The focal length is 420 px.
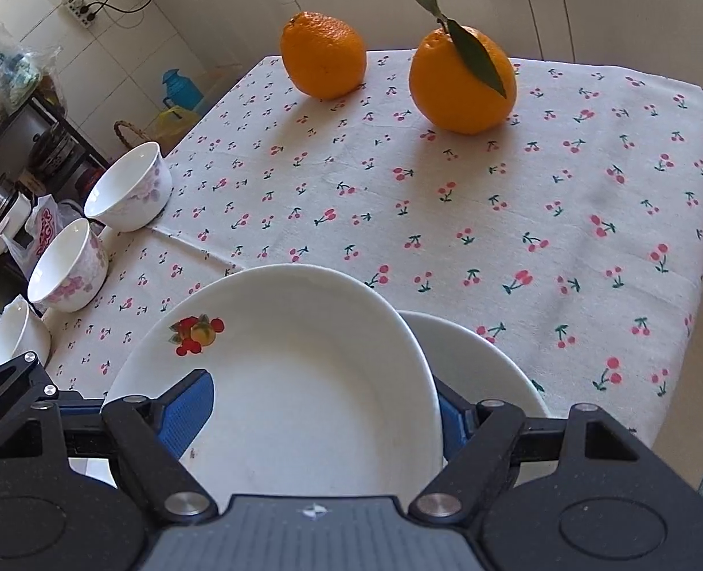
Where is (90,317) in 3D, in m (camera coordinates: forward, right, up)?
(0.387, -0.272, -0.034)

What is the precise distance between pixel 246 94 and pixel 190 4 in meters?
1.38

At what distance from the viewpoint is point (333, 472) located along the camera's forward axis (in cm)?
14.2

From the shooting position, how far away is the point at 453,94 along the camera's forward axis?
26.5 centimetres

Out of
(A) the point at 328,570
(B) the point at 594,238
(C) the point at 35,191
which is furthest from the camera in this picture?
(C) the point at 35,191

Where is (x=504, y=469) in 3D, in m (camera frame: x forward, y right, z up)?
(0.077, 0.031, -0.037)

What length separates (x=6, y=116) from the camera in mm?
1008

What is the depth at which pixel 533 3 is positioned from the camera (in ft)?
2.42

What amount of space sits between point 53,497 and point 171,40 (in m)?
2.13

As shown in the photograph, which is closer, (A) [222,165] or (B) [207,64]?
(A) [222,165]

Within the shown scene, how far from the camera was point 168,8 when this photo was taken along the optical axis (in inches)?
58.51

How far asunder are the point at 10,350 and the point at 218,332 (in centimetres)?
41.0

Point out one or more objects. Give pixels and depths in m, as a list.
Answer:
- table [587,208]: 0.229 m

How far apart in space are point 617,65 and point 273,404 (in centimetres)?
100.9

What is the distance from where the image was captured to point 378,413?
0.14m

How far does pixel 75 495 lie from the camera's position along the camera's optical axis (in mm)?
51

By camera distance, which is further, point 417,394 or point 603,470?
point 417,394

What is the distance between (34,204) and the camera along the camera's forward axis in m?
1.20
